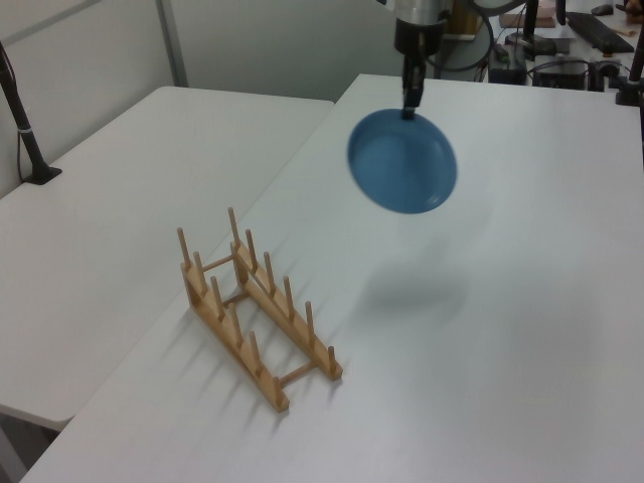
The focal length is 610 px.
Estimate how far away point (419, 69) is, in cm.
97.0
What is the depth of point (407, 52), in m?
0.957
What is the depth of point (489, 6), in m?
0.794
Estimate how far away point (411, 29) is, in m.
0.930
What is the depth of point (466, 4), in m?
0.811
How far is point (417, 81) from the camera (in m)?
0.968
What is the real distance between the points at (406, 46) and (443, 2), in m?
0.087
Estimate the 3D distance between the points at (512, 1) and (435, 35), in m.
0.165
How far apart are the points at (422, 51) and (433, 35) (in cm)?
2.9
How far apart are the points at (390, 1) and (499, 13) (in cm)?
18.8
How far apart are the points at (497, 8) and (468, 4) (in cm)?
3.8
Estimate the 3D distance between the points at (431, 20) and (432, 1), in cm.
2.9
